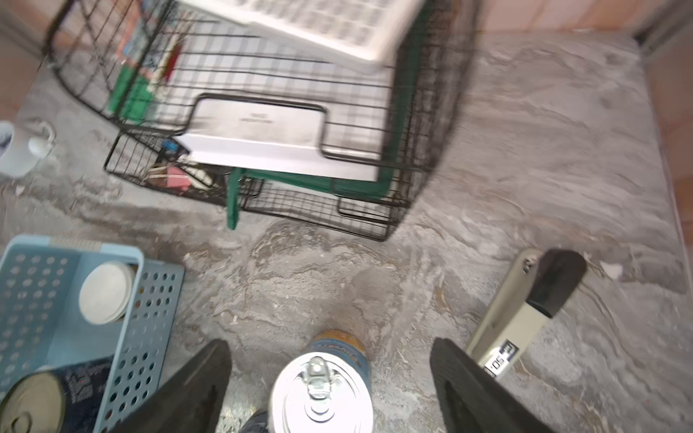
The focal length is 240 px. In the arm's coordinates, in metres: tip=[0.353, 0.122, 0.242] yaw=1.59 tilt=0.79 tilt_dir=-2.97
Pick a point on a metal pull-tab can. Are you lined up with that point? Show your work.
Metal pull-tab can: pixel (321, 391)
Going straight down, the gripper lands at: (361, 314)
Gap right in the picture ≈ -0.029 m
Gap up in the picture ≈ -0.049 m
Picture right, in the arm's axes = (cos(yaw), sin(yaw)) = (cos(1.59), sin(1.59)) = (-0.019, 1.000)
Picture up, in the arm's axes = (-sin(yaw), cos(yaw)) = (-1.000, -0.019)
Move = gap right × picture right + gap up × picture up = -0.029 × (-0.019, 1.000) + (-0.049) × (-1.000, -0.019) = (0.050, -0.028) m
Target = tip + move = (0.353, 0.122) + (0.050, -0.028) = (0.403, 0.094) m
Length of the move = √(0.050² + (-0.028)²) = 0.057 m
Lined up (within 0.02 m)? 0.057 ≥ 0.02, so no
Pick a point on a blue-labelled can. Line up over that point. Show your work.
Blue-labelled can: pixel (51, 402)
Going straight down, the gripper lands at: (361, 314)
Gap right in the picture ≈ -0.287 m
Gap up in the picture ≈ -0.070 m
Picture right, in the arm's axes = (cos(yaw), sin(yaw)) = (cos(1.59), sin(1.59)) = (-0.019, 1.000)
Picture up, in the arm's axes = (-sin(yaw), cos(yaw)) = (-1.000, -0.019)
Move = gap right × picture right + gap up × picture up = -0.287 × (-0.019, 1.000) + (-0.070) × (-1.000, -0.019) = (0.075, -0.286) m
Target = tip + move = (0.353, 0.122) + (0.075, -0.286) = (0.428, -0.164) m
Length of the move = √(0.075² + (-0.286)²) = 0.296 m
Already lined up (within 0.02 m)? 0.296 ≥ 0.02, so no
